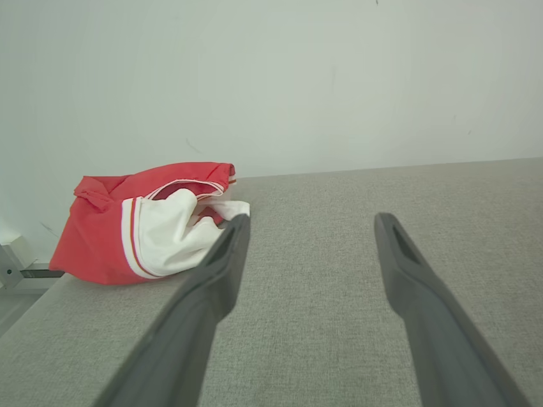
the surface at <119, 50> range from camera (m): 0.647
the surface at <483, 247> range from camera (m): 0.263
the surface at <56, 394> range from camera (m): 0.234
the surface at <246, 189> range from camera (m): 0.481
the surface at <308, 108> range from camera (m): 0.625
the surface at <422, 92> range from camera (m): 0.571
